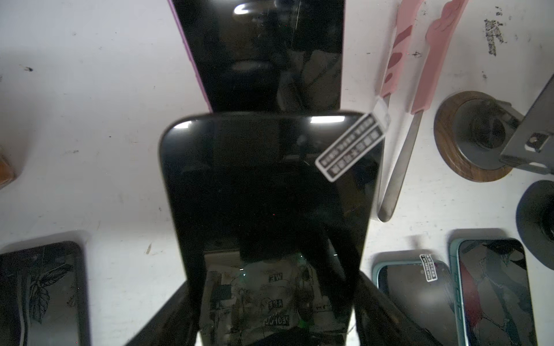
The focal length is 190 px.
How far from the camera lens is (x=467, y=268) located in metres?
0.182

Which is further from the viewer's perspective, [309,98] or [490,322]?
[490,322]

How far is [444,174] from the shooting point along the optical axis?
20.3cm

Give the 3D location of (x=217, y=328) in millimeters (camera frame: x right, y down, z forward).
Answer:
(-23, 61, 79)

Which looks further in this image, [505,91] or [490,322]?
[505,91]

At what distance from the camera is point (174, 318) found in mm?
64

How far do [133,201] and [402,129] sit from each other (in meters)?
0.269

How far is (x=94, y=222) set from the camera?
16.6 centimetres

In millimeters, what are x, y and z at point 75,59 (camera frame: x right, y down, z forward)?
(-191, -97, 185)

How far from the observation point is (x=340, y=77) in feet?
0.340

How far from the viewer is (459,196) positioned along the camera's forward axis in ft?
0.660

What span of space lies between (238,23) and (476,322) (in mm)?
287

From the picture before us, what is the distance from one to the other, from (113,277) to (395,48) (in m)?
0.329

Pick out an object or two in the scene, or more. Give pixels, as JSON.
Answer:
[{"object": "white sticker", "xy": [350, 146]}, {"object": "phone", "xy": [263, 185]}]

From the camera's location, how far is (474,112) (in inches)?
7.96

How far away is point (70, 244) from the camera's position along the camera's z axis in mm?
155

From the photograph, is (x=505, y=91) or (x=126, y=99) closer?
(x=126, y=99)

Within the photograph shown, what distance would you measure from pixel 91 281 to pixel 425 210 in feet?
1.010
